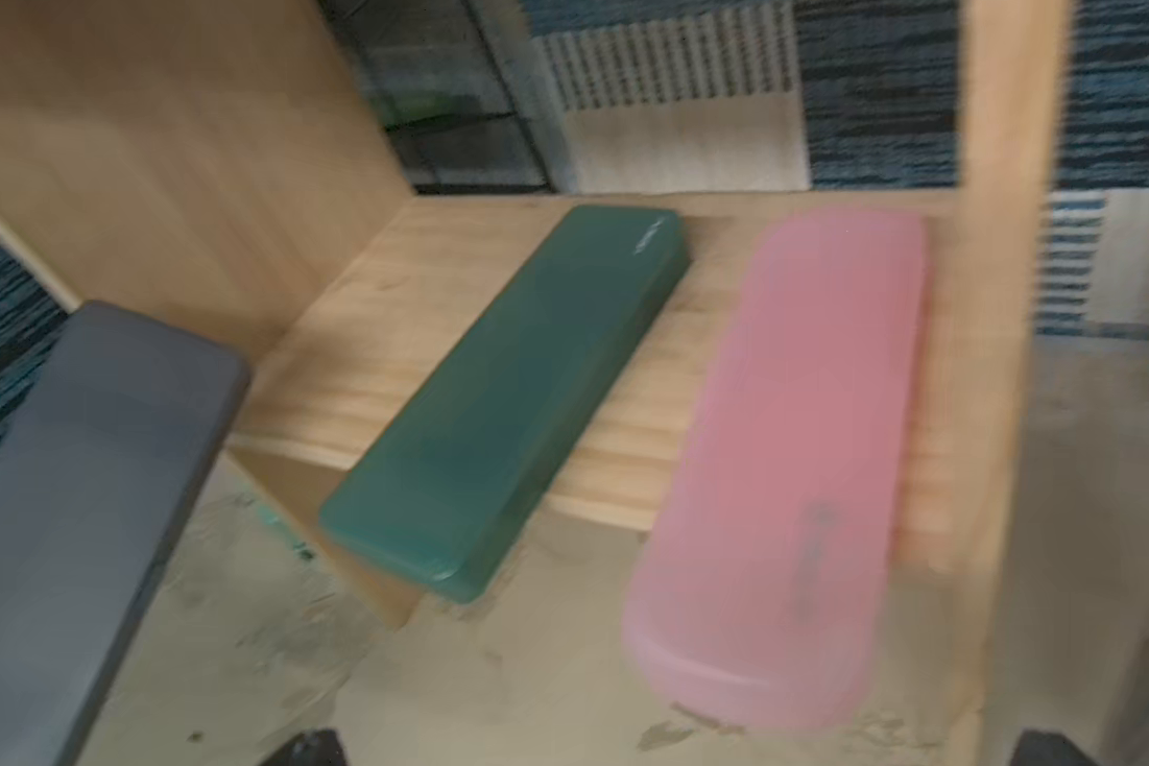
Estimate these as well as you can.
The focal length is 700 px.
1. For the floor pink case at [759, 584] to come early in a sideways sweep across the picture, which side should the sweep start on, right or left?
Right
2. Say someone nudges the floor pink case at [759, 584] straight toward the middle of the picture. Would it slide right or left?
Left
